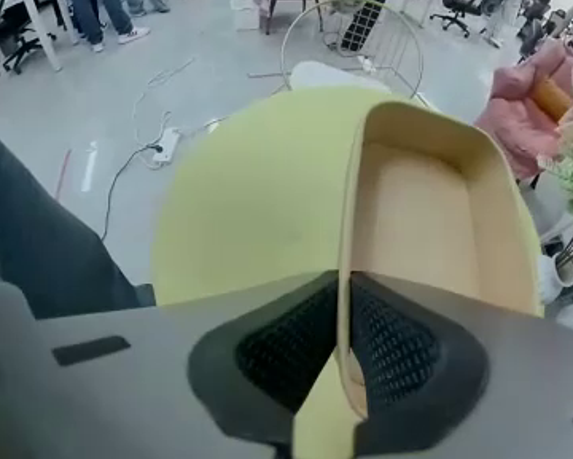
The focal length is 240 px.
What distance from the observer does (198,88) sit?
1425 millimetres

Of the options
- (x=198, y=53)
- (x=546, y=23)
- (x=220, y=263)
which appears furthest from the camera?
(x=546, y=23)

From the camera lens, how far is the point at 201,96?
55.12 inches

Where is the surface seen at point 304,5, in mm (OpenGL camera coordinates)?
(66, 2427, -1924)

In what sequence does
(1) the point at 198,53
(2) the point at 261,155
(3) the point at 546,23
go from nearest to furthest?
(2) the point at 261,155
(1) the point at 198,53
(3) the point at 546,23

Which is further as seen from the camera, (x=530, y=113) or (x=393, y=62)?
(x=393, y=62)

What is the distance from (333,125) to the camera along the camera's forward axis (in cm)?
38.1

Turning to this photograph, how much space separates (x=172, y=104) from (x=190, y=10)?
5.281 feet

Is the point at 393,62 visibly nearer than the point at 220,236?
No

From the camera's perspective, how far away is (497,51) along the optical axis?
212.4 cm

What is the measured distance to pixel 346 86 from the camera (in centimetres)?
42.3

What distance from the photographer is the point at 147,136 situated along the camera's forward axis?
1270 millimetres

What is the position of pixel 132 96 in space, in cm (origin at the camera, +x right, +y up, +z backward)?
(-108.3, 79.6, -138.3)

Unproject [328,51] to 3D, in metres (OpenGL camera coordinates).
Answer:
(0.304, 1.517, -1.678)

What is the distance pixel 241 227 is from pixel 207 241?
4.5cm

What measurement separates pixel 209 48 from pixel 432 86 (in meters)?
2.01

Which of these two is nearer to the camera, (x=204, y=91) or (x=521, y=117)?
(x=521, y=117)

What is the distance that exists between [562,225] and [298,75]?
1.61 m

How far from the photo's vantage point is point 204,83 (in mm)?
1445

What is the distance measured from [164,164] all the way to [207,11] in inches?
78.77

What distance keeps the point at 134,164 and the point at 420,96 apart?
209.3cm

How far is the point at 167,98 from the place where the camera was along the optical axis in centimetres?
138.7

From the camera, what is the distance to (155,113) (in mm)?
1332
